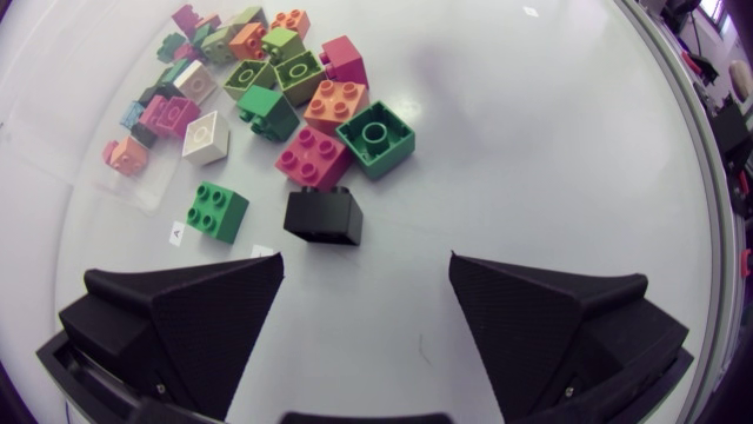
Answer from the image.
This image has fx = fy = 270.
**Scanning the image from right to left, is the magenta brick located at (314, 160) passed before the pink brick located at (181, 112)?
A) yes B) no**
A) yes

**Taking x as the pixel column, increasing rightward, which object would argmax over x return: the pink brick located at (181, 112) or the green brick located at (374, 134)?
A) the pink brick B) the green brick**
B) the green brick

